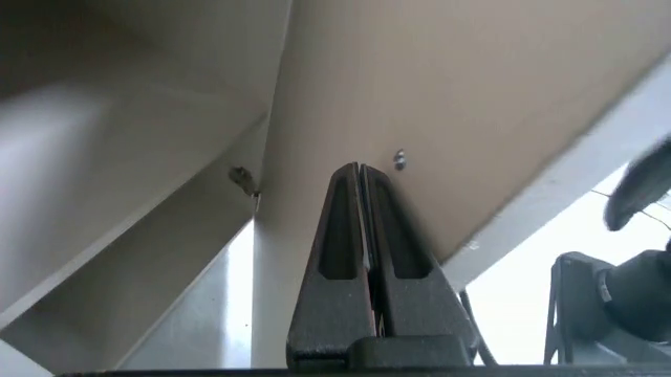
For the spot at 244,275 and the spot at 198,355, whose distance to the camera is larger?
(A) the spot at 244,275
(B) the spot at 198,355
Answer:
A
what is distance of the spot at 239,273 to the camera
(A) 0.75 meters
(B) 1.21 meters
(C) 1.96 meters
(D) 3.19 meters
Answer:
A
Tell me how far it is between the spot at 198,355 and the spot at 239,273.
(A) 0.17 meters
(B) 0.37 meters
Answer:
A
